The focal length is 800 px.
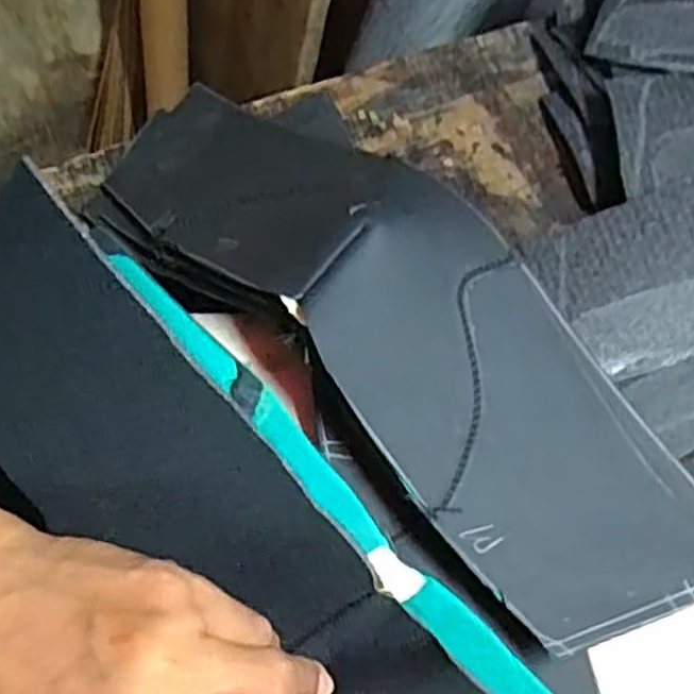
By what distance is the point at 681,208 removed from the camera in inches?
14.81

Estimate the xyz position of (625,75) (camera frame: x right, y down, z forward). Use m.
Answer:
(0.130, -0.126, 0.422)

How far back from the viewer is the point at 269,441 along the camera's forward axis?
247 mm

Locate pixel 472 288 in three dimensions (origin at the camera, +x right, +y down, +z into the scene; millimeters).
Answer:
(45, -19, 311)

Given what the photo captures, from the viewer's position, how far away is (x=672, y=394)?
36.1 centimetres

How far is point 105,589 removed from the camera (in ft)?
0.703

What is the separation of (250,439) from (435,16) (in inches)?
16.82

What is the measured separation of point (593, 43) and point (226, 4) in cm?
47.7

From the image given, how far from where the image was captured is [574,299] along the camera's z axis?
0.368 meters

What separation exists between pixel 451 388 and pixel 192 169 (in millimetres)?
169

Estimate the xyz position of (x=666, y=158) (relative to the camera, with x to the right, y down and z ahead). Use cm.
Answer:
(14.0, -8.0, 39.0)

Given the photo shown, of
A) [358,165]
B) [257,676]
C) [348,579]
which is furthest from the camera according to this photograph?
[358,165]

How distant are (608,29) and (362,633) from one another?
12.78 inches

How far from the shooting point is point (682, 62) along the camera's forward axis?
16.65 inches

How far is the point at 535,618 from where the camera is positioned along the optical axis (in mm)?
274

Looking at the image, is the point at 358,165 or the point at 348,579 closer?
the point at 348,579

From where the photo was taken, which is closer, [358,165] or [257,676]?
[257,676]

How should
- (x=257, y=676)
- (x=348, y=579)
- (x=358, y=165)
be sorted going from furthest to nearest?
(x=358, y=165) > (x=348, y=579) > (x=257, y=676)

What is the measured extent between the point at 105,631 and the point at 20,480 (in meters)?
0.066

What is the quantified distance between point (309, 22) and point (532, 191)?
1.029ft

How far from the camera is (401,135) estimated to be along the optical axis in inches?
17.21

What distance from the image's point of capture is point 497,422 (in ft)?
0.984
